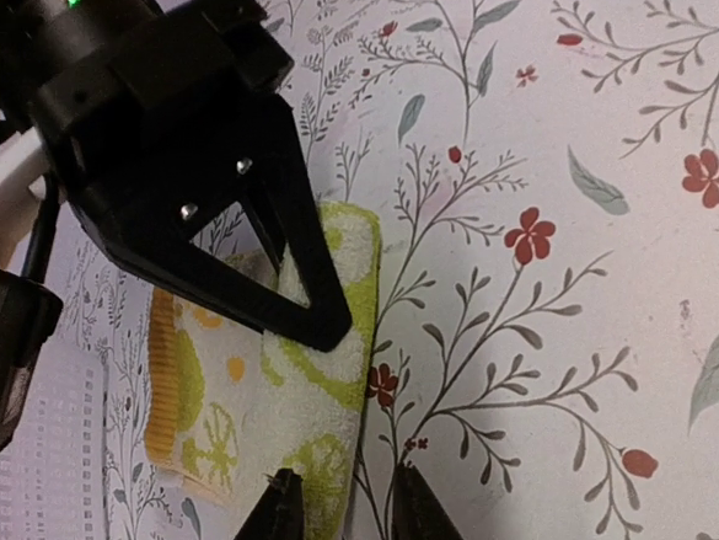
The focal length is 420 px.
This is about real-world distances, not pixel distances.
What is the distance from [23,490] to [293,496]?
10.14 inches

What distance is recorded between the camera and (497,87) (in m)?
0.15

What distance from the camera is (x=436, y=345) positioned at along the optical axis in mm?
139

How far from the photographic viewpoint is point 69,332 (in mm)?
427

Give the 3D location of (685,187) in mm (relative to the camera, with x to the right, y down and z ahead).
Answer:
(100, -25, 100)

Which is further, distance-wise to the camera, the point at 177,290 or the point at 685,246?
the point at 177,290

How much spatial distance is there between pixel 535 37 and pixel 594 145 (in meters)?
0.06

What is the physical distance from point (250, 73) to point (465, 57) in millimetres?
114

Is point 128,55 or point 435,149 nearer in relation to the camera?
point 128,55

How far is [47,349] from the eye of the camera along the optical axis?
25.3cm

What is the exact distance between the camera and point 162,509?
209 millimetres

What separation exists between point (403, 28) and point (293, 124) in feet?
0.41

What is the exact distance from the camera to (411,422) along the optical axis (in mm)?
136

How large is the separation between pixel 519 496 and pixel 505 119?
13.1cm

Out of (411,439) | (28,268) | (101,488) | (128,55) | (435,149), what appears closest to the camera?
(128,55)

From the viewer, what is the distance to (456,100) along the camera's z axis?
0.544ft

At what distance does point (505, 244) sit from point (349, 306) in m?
0.06

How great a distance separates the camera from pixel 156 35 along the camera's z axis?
7.8 cm

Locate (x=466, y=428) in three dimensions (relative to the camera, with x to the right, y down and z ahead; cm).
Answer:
(3.4, 5.0, 12.3)

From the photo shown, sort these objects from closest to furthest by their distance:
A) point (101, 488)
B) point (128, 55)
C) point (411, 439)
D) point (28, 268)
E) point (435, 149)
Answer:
point (128, 55) < point (28, 268) < point (411, 439) < point (435, 149) < point (101, 488)

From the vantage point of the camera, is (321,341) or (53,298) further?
(321,341)

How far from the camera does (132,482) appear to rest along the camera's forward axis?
0.24m

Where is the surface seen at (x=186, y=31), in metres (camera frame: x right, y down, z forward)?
(-0.040, -0.056, 0.082)
